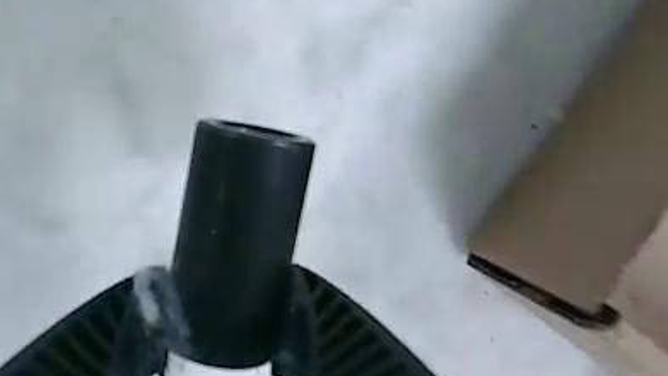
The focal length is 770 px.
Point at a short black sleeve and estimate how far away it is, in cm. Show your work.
Position in the image: (241, 228)
Edges: (214, 366), (257, 126)
Size in pixels = sqrt((257 - 214)^2 + (366 - 126)^2) = 244 px
Actual size ≈ 3.8 cm
Distance from the camera = focal length * actual size / size in pixels = 770 * 3.8 / 244 = 12.0 cm
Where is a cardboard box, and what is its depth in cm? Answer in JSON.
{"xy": [627, 154], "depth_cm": 15.3}
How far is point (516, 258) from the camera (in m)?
0.16
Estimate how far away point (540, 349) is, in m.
0.18
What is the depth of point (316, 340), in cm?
11.1
